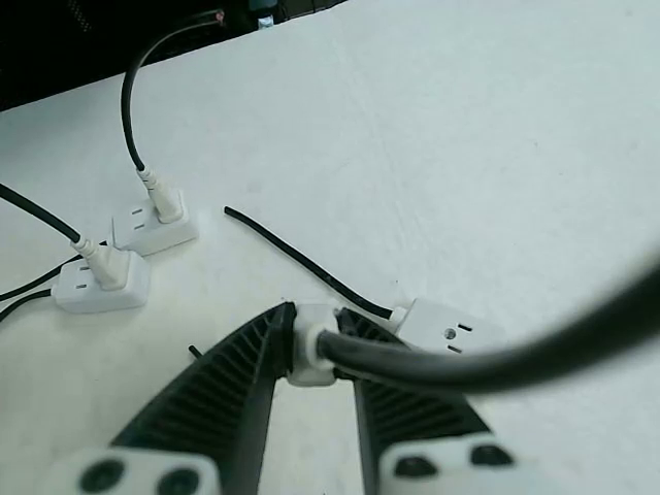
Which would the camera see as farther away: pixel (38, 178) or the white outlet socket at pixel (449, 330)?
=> pixel (38, 178)
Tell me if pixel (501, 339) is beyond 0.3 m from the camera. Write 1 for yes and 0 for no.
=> 0
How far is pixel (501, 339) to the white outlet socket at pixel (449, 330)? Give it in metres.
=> 0.024
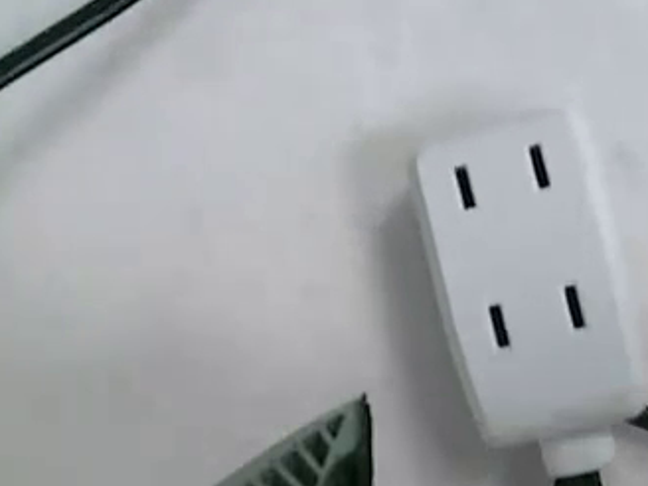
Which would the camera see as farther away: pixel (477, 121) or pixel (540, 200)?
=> pixel (477, 121)
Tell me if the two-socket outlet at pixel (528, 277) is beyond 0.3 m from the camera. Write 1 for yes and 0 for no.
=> 0
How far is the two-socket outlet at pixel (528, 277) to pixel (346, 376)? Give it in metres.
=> 0.042
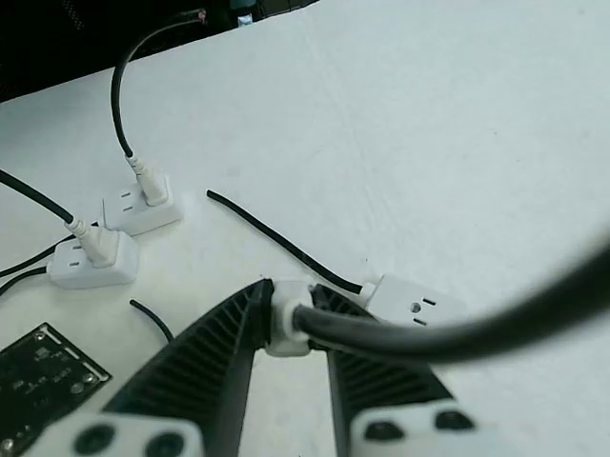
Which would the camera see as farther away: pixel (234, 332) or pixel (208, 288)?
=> pixel (208, 288)
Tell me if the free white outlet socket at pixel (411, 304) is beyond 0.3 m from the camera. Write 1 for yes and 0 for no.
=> 0
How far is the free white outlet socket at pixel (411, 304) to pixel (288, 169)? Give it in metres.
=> 0.129
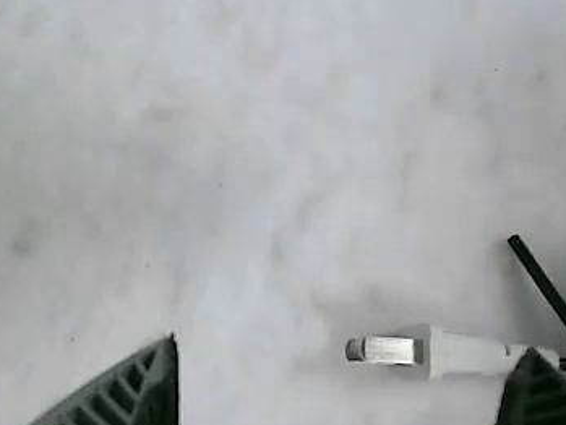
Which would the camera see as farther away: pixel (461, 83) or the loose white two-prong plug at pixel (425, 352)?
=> pixel (461, 83)
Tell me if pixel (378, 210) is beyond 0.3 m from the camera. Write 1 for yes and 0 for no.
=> 0
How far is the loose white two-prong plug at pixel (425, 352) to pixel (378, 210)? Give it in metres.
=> 0.042
